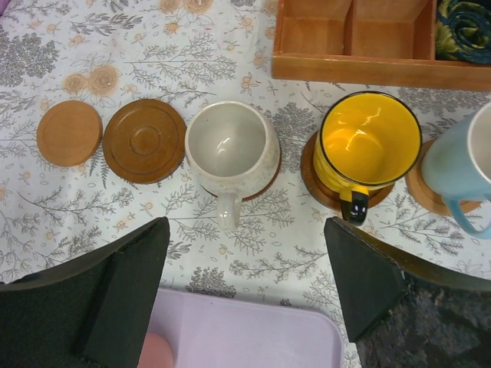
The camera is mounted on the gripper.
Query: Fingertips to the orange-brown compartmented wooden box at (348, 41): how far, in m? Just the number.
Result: 0.302
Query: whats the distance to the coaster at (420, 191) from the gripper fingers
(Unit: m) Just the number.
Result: 0.270
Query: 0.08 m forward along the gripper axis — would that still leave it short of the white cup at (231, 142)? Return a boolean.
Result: True
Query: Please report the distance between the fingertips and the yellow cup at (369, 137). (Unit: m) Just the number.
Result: 0.250
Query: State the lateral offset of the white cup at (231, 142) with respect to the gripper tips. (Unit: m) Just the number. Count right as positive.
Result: -0.020
